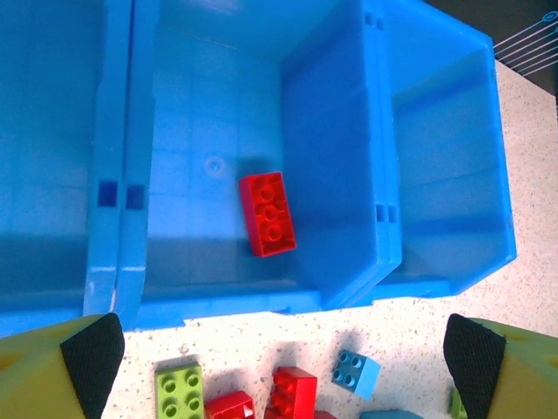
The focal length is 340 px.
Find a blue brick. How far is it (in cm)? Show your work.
Position in the image: (357, 371)
Edge pixels: (335, 367), (375, 381)
Size in the image = √((375 − 335)² + (381 − 367)²) = 42 px
True size ≈ 3.6 cm
Distance from the camera = focal length × true size ÷ size in the image = 340 × 3.6 ÷ 42 = 29.1 cm
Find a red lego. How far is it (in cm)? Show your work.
Position in the image: (262, 191)
Edge pixels: (259, 175), (275, 253)
Size in the image = √((275 − 259)² + (253 − 175)²) = 80 px
True size ≈ 6.5 cm
Distance from the camera = focal length × true size ÷ size in the image = 340 × 6.5 ÷ 80 = 27.6 cm
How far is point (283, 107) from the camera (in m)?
0.314
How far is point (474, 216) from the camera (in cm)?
30.9
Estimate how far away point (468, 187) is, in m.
0.318
